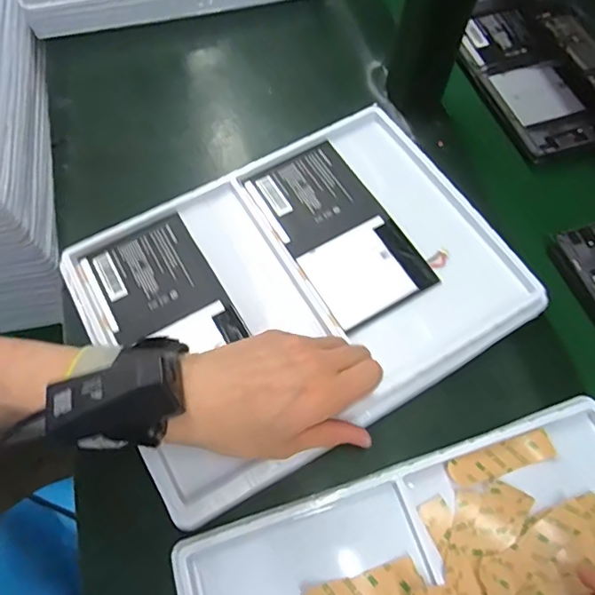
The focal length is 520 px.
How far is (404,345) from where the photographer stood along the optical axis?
15.77 inches

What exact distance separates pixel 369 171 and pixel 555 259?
18.3 centimetres

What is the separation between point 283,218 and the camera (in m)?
0.457

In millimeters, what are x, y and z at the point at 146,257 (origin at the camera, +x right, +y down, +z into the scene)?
(-127, -34, 439)

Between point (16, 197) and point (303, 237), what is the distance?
0.294 metres

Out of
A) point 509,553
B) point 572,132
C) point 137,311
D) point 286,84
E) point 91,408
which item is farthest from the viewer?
point 286,84

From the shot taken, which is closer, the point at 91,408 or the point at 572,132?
the point at 91,408

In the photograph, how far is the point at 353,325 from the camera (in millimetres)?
413

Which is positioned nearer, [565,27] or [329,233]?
[329,233]

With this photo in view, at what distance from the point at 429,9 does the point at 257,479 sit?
0.409 metres

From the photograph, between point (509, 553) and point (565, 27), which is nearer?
point (509, 553)

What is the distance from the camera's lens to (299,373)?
12.77 inches

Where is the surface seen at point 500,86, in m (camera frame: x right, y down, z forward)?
(0.213, -0.221, 0.548)

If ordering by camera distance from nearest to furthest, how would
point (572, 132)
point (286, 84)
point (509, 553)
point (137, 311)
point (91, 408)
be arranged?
point (91, 408) < point (509, 553) < point (137, 311) < point (572, 132) < point (286, 84)

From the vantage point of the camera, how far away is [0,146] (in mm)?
503

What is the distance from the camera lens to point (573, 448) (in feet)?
1.288

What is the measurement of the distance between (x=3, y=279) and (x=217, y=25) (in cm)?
38.2

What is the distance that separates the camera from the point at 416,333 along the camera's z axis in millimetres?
405

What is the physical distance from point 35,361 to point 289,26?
0.481 metres

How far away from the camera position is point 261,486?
1.235 ft

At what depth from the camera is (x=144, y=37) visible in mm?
609

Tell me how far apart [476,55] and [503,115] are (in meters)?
0.093

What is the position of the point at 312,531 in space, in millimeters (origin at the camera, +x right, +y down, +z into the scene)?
(10, 162, 362)
